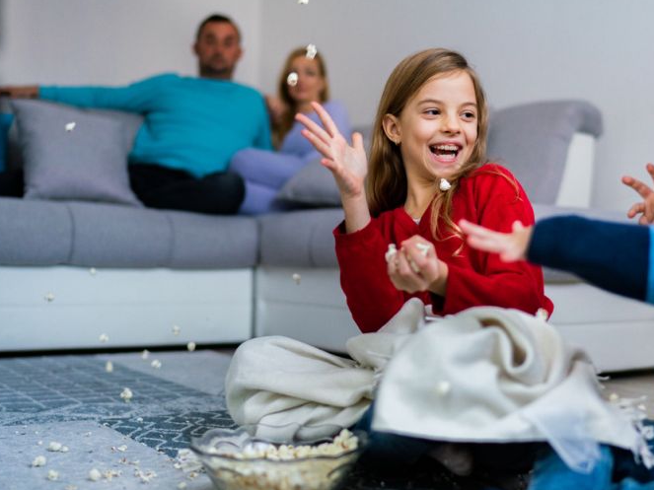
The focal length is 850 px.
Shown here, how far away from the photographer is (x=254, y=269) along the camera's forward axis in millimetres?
3099

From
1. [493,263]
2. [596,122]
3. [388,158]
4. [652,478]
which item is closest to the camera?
[652,478]

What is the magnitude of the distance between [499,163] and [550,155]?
898 mm

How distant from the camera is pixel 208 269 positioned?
299cm

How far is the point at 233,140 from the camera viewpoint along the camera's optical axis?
340 cm

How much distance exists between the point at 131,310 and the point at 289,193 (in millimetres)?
658

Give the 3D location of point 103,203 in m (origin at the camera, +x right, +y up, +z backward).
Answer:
(-0.78, 0.14, -3.00)

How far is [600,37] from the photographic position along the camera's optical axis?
112 inches

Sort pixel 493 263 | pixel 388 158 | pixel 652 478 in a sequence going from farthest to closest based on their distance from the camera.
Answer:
pixel 388 158 > pixel 493 263 > pixel 652 478

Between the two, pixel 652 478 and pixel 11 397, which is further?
pixel 11 397

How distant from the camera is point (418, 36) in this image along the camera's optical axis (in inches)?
141

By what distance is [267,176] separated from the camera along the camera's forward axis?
3.24m

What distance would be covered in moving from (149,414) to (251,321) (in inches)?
53.2

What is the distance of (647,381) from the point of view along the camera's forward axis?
91.6 inches

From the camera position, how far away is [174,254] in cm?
287

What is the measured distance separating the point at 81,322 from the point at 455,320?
1.92 m

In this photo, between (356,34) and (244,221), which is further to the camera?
(356,34)

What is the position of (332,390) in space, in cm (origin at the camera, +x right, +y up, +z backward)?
(1, -22, -128)

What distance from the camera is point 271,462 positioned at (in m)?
1.06

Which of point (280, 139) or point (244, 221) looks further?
point (280, 139)

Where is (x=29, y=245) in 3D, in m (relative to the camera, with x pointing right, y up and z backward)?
(-0.88, 0.00, -2.59)

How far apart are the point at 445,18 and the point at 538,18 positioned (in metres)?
0.49

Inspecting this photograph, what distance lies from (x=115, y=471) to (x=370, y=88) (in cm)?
284
